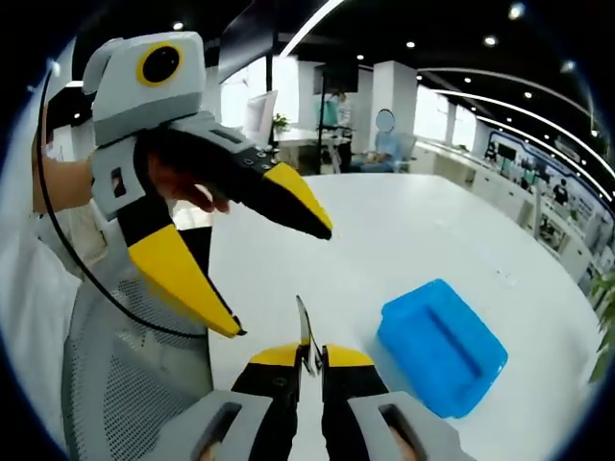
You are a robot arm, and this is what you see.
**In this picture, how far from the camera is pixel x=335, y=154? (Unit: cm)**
219.7

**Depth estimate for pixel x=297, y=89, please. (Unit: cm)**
338.6

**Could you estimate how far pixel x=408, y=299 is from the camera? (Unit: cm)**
23.6

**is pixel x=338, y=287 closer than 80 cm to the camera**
yes

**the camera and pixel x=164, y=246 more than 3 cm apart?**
yes

